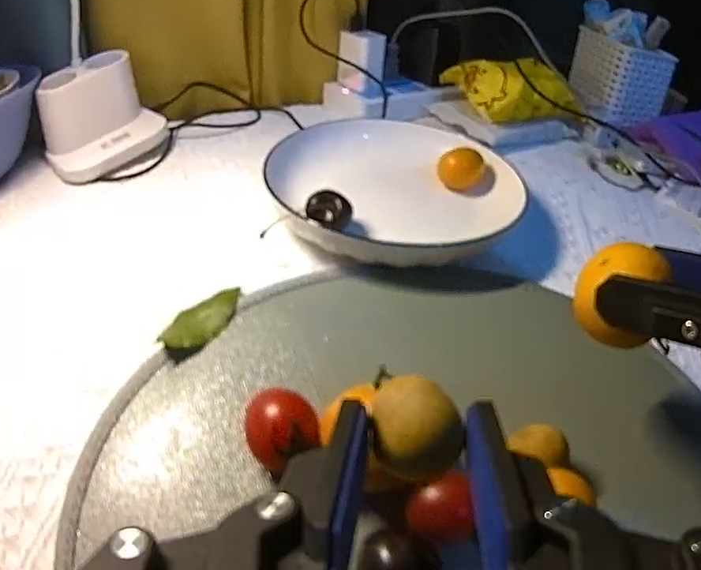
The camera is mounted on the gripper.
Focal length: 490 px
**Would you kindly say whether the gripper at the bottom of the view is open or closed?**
Partly open, around a fruit

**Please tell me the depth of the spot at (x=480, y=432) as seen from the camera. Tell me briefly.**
The spot at (x=480, y=432) sits 0.099 metres from the camera.

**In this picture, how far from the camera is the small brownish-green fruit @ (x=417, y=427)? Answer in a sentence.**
Relative to the camera, the small brownish-green fruit @ (x=417, y=427) sits at a depth of 0.112 metres.

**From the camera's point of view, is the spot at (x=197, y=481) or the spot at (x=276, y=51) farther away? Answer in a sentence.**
Checking the spot at (x=276, y=51) against the spot at (x=197, y=481), the farther from the camera turns out to be the spot at (x=276, y=51).

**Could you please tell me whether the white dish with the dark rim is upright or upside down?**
Upright

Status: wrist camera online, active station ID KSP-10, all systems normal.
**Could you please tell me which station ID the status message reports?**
The active station ID is KSP-10.

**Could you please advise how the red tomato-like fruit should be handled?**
Gently, to avoid bruising it

